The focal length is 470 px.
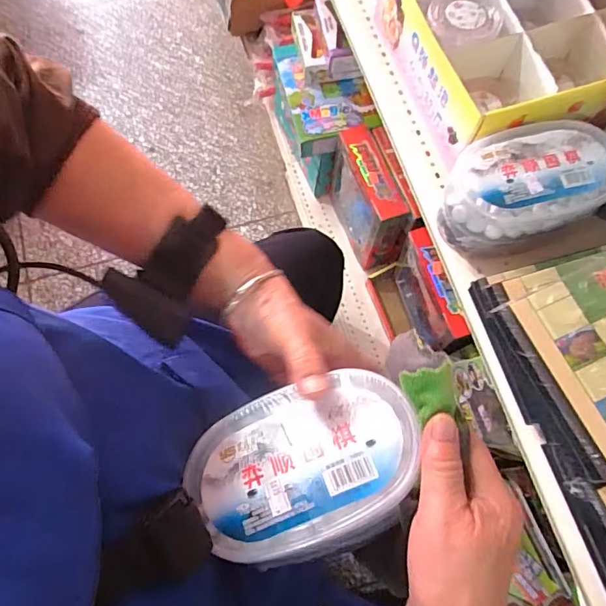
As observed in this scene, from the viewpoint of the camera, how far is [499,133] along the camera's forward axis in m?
0.464

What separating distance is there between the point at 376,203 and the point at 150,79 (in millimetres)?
912

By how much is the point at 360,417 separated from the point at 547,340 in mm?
181

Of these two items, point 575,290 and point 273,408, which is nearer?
point 273,408

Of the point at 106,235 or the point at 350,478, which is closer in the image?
the point at 350,478

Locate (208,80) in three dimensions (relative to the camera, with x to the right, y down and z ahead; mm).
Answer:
(-271, -629, 1355)

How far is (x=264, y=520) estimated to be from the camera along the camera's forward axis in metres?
0.267

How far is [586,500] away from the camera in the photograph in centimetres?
36.0

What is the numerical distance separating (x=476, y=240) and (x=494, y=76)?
197 millimetres

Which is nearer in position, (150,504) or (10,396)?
(10,396)

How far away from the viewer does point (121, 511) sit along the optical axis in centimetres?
23.2

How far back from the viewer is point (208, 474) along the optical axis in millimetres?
289

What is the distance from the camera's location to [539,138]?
463 millimetres

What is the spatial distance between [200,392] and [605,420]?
0.997ft

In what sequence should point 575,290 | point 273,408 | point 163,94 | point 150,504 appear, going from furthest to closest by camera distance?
point 163,94 > point 575,290 > point 273,408 > point 150,504

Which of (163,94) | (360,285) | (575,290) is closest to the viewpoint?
(575,290)

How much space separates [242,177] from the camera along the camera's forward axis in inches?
48.35

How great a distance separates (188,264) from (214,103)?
44.32 inches

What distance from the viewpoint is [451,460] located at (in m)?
0.254

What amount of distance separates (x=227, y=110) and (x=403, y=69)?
853mm

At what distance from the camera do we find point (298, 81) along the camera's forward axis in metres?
0.935

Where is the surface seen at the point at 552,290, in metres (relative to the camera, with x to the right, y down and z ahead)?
(0.199, -0.009, 0.387)

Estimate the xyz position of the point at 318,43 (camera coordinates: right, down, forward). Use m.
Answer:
(0.027, -0.500, 0.939)
